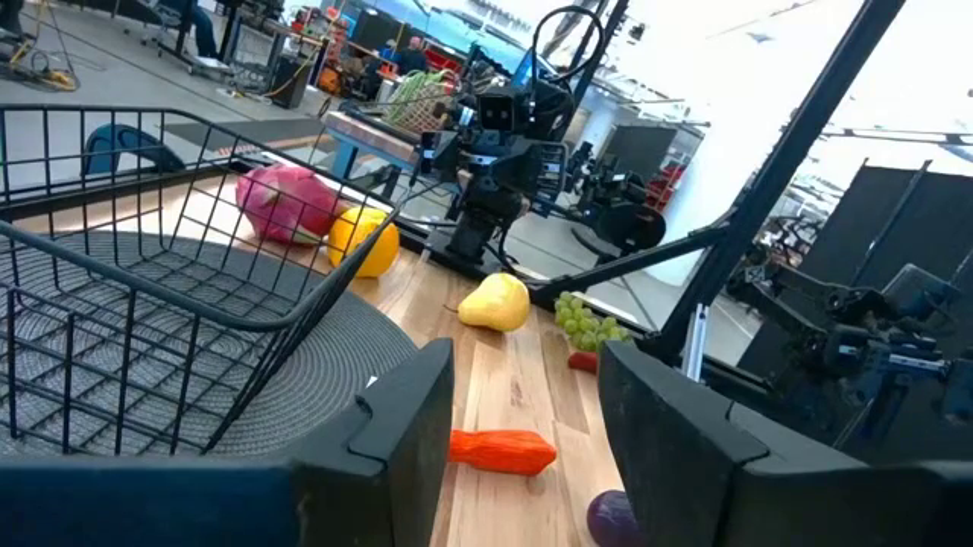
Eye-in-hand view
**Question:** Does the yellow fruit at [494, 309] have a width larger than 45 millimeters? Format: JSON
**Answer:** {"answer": true}

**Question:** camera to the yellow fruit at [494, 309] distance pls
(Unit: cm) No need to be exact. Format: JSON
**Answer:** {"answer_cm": 59}

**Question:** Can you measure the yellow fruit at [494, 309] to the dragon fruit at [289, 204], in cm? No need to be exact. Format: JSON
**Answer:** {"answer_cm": 26}

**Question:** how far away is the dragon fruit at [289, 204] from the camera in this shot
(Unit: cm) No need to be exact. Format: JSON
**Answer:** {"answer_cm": 55}

